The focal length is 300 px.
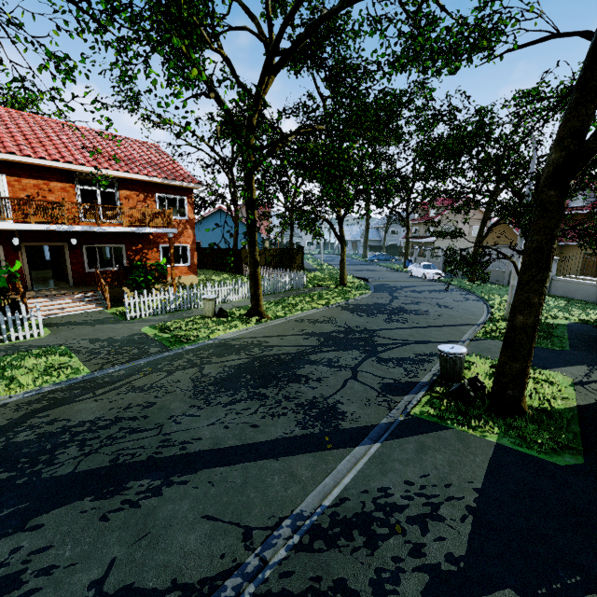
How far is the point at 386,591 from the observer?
311cm

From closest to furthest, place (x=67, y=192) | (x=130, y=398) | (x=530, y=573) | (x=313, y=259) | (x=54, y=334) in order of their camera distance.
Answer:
(x=530, y=573)
(x=130, y=398)
(x=54, y=334)
(x=67, y=192)
(x=313, y=259)

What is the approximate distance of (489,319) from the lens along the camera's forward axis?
1424 centimetres

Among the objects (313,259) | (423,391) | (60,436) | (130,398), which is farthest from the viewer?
(313,259)

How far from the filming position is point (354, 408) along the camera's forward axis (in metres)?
6.59

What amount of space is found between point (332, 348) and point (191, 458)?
5.96m

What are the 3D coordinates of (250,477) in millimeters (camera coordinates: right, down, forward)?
(-748, 2782, 4648)

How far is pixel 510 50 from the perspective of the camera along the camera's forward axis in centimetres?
708

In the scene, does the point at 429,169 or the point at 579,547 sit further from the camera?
the point at 429,169

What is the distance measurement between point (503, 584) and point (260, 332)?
372 inches

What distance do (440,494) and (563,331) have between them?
11.7m

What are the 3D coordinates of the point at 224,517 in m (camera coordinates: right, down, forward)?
(-0.99, 2.92, 3.98)

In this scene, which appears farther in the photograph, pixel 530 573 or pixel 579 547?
pixel 579 547

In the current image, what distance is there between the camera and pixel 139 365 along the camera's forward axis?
28.3 ft

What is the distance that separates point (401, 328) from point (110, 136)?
2109cm

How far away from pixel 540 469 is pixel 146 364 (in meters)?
9.19

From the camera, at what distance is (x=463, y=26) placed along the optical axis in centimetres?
705

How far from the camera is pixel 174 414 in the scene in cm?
622

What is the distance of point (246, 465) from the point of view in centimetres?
488

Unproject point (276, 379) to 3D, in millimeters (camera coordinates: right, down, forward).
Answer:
(-577, 2122, 7852)

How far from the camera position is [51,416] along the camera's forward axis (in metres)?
6.11

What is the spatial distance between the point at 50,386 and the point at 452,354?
391 inches

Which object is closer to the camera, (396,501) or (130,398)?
(396,501)
